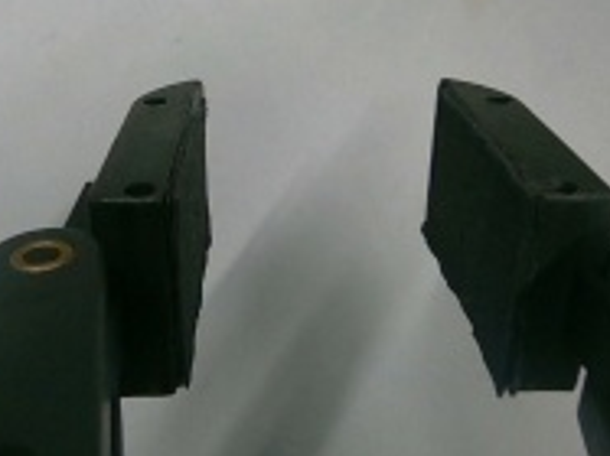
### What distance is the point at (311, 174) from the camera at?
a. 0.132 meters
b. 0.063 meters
a.

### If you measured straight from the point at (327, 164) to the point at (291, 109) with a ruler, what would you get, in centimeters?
1.4 centimeters

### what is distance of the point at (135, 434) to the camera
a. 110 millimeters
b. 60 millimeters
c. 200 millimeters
a.

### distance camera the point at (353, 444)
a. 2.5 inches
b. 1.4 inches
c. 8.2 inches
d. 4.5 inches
d.

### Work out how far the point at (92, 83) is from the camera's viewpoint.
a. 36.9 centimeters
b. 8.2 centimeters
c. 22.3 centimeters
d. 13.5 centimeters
d.

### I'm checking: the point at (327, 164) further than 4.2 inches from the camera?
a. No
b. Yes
b.

